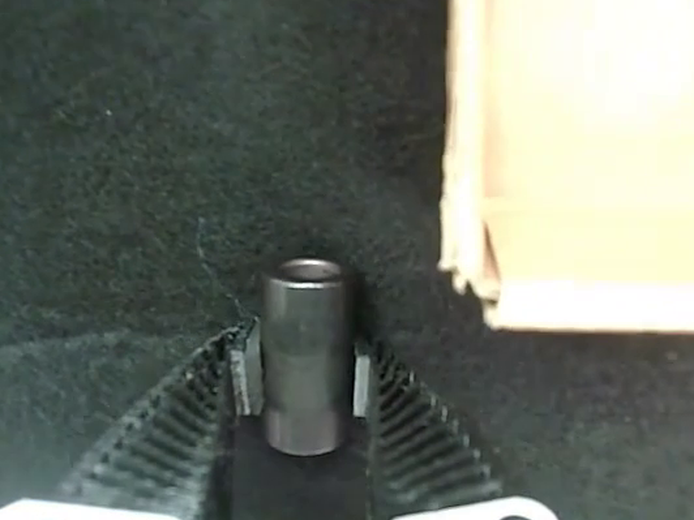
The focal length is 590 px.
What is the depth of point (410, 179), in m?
0.12
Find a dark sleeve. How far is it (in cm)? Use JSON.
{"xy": [303, 353], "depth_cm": 11.8}
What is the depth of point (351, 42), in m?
0.12
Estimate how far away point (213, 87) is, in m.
0.12
